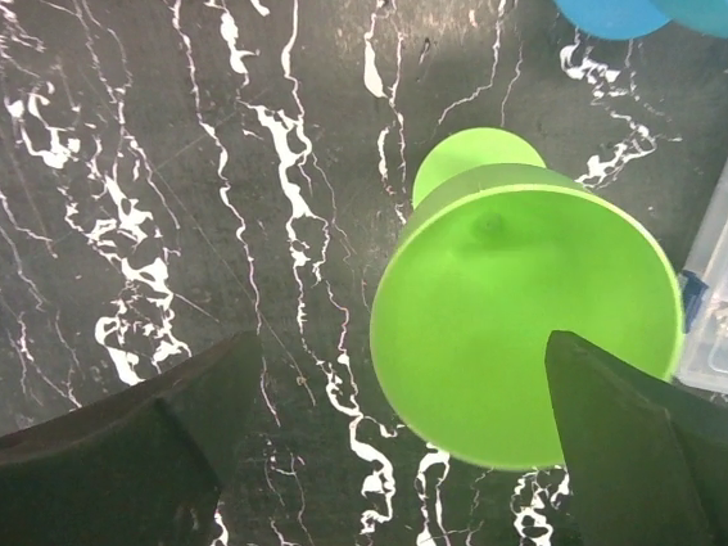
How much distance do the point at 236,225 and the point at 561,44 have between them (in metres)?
0.20

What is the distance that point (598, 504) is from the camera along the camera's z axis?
0.11 meters

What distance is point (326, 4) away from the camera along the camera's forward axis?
27.4cm

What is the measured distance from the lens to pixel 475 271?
23.7cm

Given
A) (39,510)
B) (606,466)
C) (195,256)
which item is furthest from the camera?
(195,256)

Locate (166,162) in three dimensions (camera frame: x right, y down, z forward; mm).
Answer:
(-108, -61, 314)

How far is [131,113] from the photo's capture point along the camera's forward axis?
0.31 m

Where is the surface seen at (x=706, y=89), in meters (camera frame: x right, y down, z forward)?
(0.172, -0.092, 0.264)

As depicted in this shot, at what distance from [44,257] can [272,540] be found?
245 mm

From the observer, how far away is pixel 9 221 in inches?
13.38

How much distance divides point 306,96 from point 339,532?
295 mm

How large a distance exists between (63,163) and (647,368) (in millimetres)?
314

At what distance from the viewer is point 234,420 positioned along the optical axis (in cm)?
13.1

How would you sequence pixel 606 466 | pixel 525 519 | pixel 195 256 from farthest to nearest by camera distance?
pixel 525 519, pixel 195 256, pixel 606 466

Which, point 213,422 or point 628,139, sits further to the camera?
point 628,139

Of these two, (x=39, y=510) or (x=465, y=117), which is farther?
(x=465, y=117)

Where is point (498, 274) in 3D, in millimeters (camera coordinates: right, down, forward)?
(58, 1, 236)

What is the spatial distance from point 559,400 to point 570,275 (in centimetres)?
8.0

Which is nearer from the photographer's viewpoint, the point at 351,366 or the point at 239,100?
the point at 239,100

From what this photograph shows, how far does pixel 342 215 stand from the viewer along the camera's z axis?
1.025 feet

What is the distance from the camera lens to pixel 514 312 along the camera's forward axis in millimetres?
216

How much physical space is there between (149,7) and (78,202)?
11.7cm

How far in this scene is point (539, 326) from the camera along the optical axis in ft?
0.67
